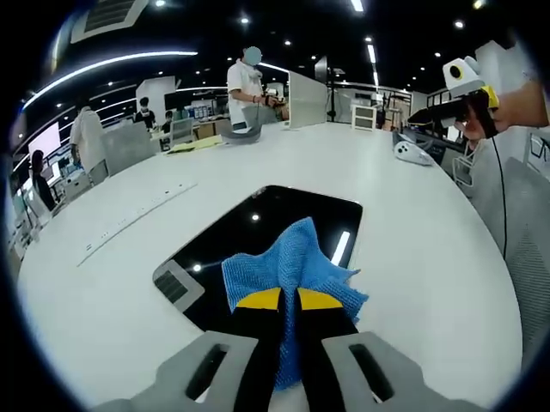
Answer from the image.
camera depth of point (409, 327) (centimeters)	9.2
measured depth of point (392, 257) (centimeters)	15.8
viewer distance to point (275, 67) (centimeters)	448.0
point (387, 195) z distance from camera (centimeters)	27.0
point (275, 67) to point (387, 195) straight line (centimeters)	622.1
point (223, 214) distance from viewpoint (centimeters)	23.4
range to point (287, 350) (centimeters)	8.1
